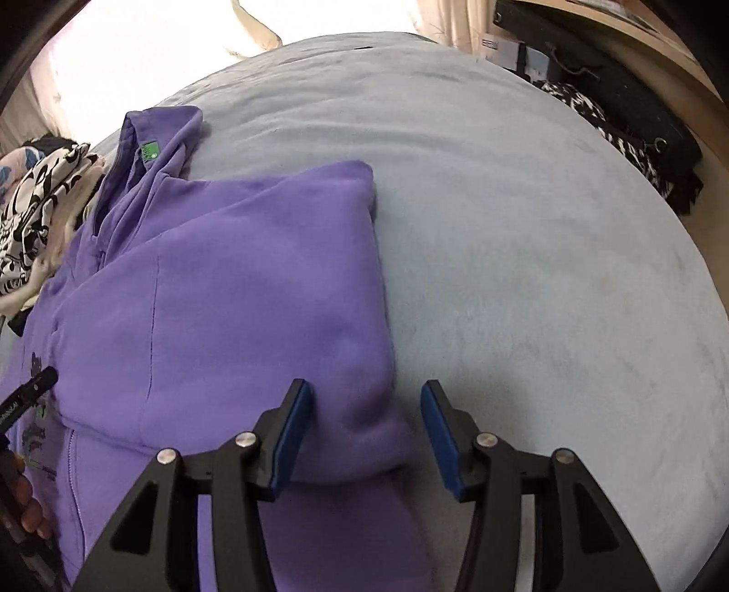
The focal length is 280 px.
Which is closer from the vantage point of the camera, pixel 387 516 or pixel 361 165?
pixel 387 516

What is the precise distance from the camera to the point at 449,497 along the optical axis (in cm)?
9.5

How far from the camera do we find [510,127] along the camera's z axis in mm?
217

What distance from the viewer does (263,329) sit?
0.129m

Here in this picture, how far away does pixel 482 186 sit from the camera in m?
0.179

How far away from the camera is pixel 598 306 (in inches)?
4.98

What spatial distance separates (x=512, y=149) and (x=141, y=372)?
0.338 meters

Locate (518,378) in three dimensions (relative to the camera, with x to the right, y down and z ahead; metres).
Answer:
(0.073, 0.031, 0.117)

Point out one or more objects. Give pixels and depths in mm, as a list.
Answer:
- hoodie (218, 291): 145 mm

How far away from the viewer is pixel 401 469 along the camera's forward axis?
104mm

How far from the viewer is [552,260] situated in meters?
0.145

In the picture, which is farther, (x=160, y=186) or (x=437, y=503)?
(x=160, y=186)

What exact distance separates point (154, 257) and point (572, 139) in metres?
0.436

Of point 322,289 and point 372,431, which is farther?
point 322,289

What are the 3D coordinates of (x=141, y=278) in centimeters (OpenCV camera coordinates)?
(-16.8, -2.7, 15.8)

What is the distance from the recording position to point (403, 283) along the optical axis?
14.7 cm

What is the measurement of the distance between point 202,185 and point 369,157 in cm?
15.6

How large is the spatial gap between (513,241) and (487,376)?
9.0 cm
